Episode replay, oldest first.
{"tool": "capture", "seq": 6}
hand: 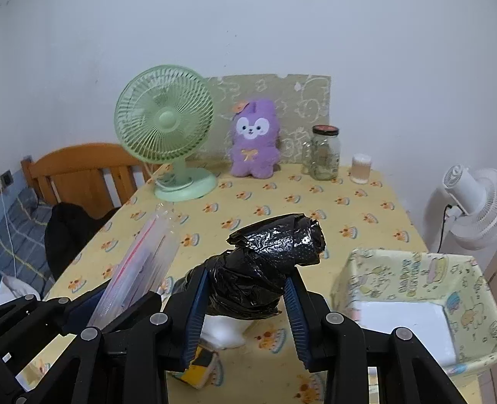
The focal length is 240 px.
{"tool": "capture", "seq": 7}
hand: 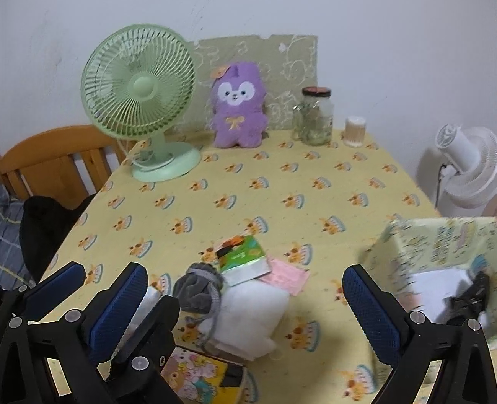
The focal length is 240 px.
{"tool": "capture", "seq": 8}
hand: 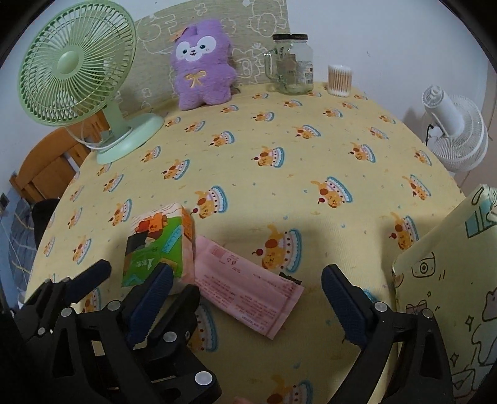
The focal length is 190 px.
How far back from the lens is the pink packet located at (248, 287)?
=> about 0.118 metres
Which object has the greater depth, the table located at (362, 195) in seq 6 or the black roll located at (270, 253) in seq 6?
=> the table
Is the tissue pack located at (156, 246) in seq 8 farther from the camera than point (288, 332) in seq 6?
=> no
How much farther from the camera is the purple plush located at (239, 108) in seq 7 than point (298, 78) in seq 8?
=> 0.216 metres
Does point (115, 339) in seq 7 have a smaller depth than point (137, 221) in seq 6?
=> yes
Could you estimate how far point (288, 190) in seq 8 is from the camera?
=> about 0.177 metres
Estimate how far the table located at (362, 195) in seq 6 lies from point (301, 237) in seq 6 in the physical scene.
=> about 0.513 metres
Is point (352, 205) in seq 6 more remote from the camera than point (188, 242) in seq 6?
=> yes
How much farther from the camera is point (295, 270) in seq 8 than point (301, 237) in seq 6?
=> 0.030 metres
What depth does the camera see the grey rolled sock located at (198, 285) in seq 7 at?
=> about 0.238 metres
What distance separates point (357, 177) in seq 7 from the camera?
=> about 0.441 metres
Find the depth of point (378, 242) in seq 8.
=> about 0.129 metres
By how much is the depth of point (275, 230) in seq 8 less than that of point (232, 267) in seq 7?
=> 0.096 metres
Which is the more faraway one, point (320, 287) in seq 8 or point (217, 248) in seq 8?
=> point (217, 248) in seq 8
